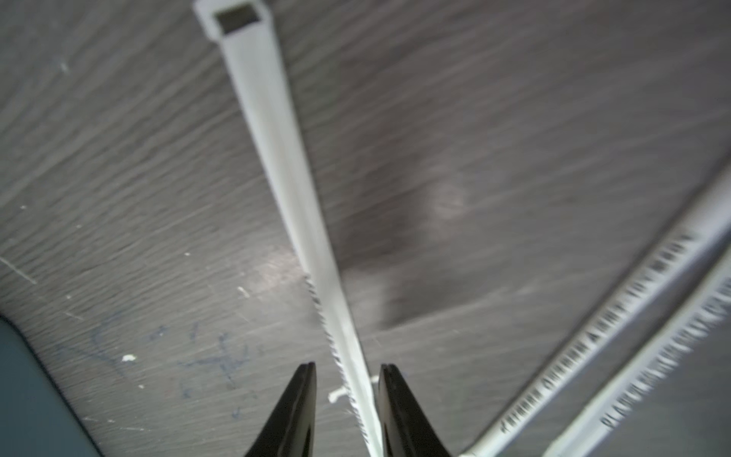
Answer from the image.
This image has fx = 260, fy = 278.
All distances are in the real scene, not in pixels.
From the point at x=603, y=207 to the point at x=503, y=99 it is 46mm.
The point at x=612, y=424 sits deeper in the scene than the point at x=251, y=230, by 40mm.
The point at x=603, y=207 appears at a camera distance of 76mm.
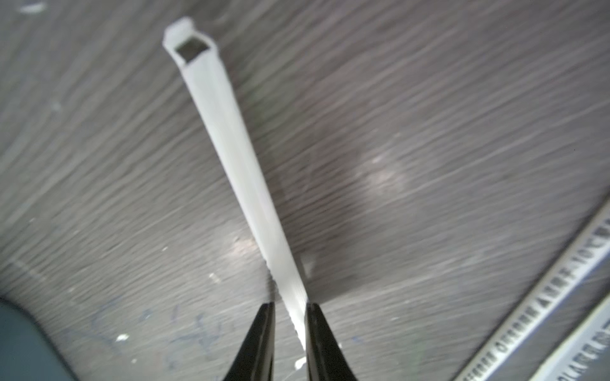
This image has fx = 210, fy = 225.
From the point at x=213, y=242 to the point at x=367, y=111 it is 74mm.
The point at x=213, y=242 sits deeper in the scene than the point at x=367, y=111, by 27mm.
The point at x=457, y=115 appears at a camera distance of 61mm.
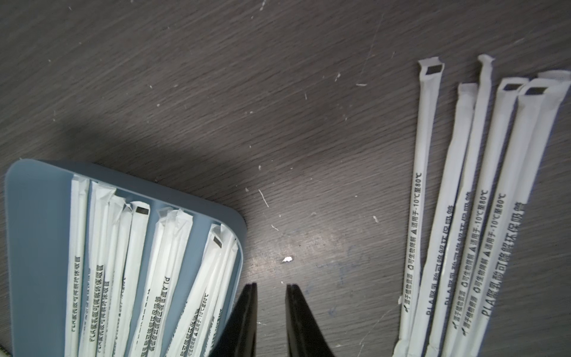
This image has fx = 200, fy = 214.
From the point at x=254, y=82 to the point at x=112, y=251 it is 192mm.
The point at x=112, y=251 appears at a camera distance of 186mm.
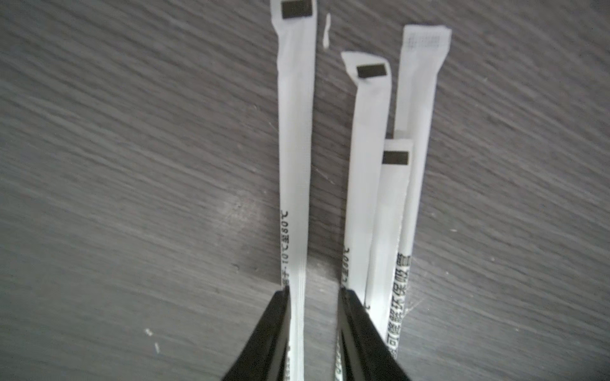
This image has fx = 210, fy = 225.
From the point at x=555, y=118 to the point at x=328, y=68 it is 90mm.
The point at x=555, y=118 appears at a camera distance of 83mm.
